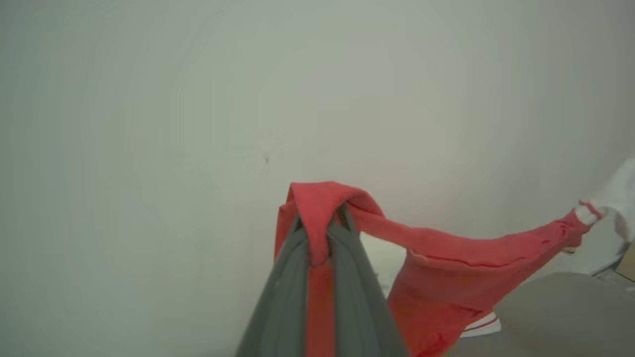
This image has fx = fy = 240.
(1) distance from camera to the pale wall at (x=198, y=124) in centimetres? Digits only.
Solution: 26.3
